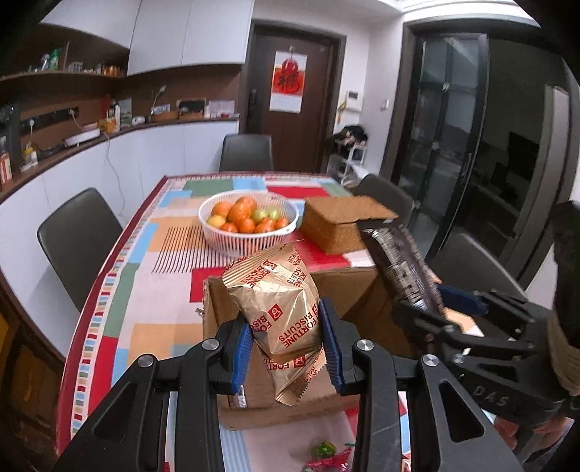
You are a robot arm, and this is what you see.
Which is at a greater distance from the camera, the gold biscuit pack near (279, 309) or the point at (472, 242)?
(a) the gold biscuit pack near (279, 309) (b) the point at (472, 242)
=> b
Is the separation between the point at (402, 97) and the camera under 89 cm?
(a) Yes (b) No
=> b
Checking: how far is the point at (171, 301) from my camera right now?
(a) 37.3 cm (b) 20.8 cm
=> a
